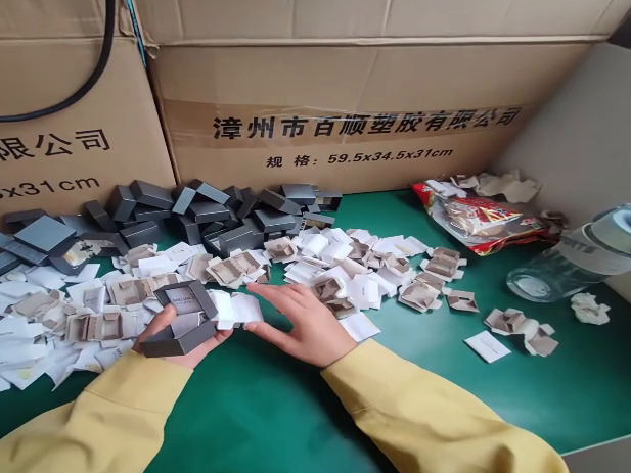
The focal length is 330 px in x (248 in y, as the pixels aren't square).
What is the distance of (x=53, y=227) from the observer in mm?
377

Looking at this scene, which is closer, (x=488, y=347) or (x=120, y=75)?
(x=120, y=75)

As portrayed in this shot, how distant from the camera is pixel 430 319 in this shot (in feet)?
1.504

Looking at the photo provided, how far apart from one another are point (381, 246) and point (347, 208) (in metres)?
0.207

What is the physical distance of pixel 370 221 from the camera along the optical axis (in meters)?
0.675

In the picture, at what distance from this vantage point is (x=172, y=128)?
0.415m

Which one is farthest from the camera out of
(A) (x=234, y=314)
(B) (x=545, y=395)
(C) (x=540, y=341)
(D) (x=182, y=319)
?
(C) (x=540, y=341)

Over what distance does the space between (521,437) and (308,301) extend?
0.778ft

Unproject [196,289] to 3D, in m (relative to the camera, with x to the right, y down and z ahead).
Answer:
(-0.112, 0.067, 0.291)

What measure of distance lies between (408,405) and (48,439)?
308 mm

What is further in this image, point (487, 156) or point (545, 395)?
point (487, 156)

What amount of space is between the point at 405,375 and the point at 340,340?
0.072 metres

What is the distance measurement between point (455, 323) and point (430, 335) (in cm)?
4.4

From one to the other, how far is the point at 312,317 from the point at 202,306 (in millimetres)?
110

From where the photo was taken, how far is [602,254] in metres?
0.411

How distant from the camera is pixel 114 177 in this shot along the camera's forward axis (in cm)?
42.5

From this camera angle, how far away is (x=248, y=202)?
0.505 m

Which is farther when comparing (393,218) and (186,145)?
(393,218)

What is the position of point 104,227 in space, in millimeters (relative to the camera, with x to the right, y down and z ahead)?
(-300, -17, 428)

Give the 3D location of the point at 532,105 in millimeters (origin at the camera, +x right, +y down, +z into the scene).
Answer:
(327, -266, 578)

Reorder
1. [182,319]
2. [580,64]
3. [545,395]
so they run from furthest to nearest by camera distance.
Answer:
[580,64] → [545,395] → [182,319]

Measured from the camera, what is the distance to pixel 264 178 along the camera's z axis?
528 millimetres

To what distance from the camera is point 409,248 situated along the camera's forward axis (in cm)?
54.5
